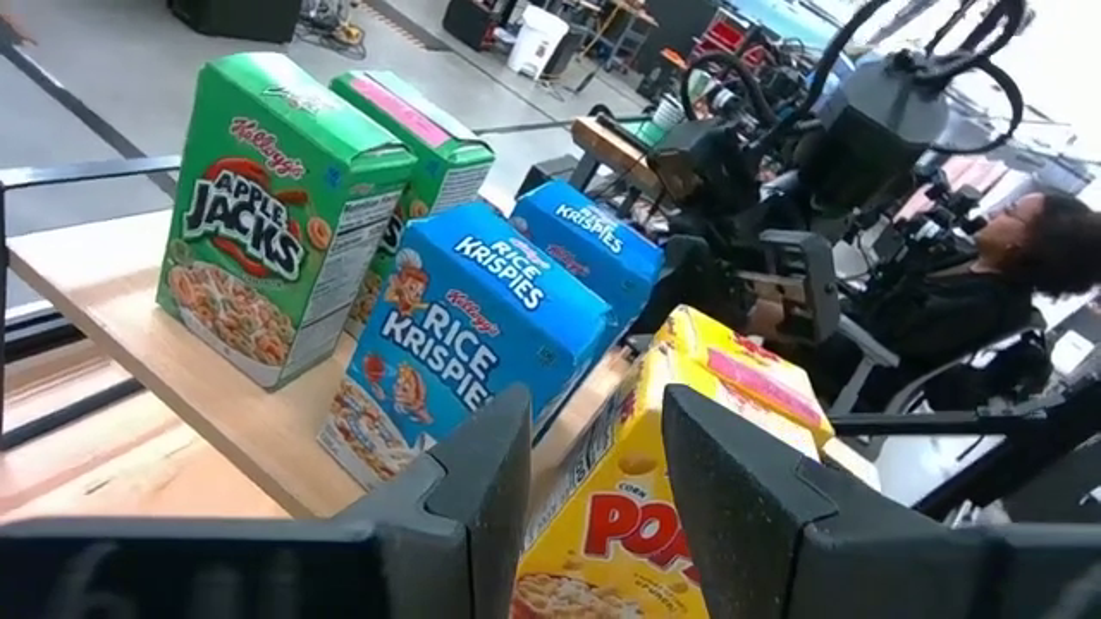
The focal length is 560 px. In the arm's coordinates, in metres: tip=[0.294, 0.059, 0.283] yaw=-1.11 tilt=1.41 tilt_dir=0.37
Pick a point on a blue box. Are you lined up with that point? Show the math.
Blue box: pixel (487, 320)
Where the gripper would land, going straight down: below the picture
Offset right in the picture ≈ -0.016 m
Offset up in the picture ≈ 0.076 m
Picture right, in the arm's axes = (cos(yaw), sin(yaw)) = (cos(-1.11), sin(-1.11)) = (0.445, -0.896)
Picture up, in the arm's axes = (-sin(yaw), cos(yaw)) = (0.896, 0.445)
Move = offset right × picture right + offset up × picture up = -0.016 × (0.445, -0.896) + 0.076 × (0.896, 0.445) = (0.061, 0.048) m
Target = tip + move = (0.294, 0.059) + (0.061, 0.048) = (0.355, 0.107) m
Distance to move = √(0.061² + 0.048²) = 0.078 m
Lined up (within 0.02 m)? 0.078 ≥ 0.02, so no
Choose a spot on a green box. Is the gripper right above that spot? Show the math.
Green box: pixel (296, 171)
Where the gripper would land, going straight down: below the picture
Offset right in the picture ≈ -0.100 m
Offset up in the picture ≈ 0.121 m
Picture right, in the arm's axes = (cos(yaw), sin(yaw)) = (cos(-1.11), sin(-1.11)) = (0.445, -0.896)
Picture up, in the arm's axes = (-sin(yaw), cos(yaw)) = (0.896, 0.445)
Move = offset right × picture right + offset up × picture up = -0.100 × (0.445, -0.896) + 0.121 × (0.896, 0.445) = (0.064, 0.143) m
Target = tip + move = (0.294, 0.059) + (0.064, 0.143) = (0.358, 0.202) m
Distance to move = √(0.064² + 0.143²) = 0.157 m
Lined up (within 0.02 m)? 0.157 ≥ 0.02, so no
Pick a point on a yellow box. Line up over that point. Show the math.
Yellow box: pixel (754, 370)
Where the gripper would land, going straight down: below the picture
Offset right in the picture ≈ 0.088 m
Offset up in the picture ≈ 0.091 m
Picture right, in the arm's axes = (cos(yaw), sin(yaw)) = (cos(-1.11), sin(-1.11)) = (0.445, -0.896)
Picture up, in the arm's axes = (-sin(yaw), cos(yaw)) = (0.896, 0.445)
Move = offset right × picture right + offset up × picture up = 0.088 × (0.445, -0.896) + 0.091 × (0.896, 0.445) = (0.121, -0.038) m
Target = tip + move = (0.294, 0.059) + (0.121, -0.038) = (0.415, 0.021) m
Distance to move = √(0.121² + (-0.038)²) = 0.127 m
Already lined up (within 0.02 m)? 0.127 ≥ 0.02, so no
